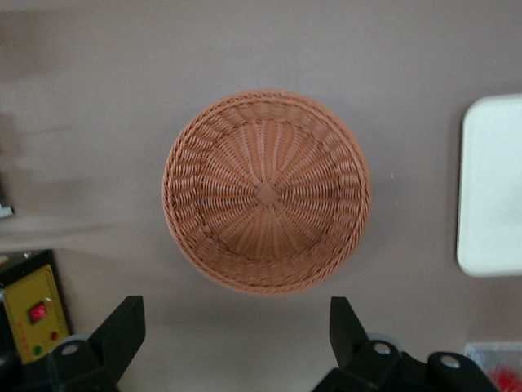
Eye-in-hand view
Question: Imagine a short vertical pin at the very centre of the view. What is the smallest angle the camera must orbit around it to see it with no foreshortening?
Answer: approximately 78 degrees

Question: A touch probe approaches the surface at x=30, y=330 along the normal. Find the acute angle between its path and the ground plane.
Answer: approximately 1 degree

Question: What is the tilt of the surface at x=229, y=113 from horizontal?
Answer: approximately 56 degrees

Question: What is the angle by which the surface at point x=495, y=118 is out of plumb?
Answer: approximately 90 degrees

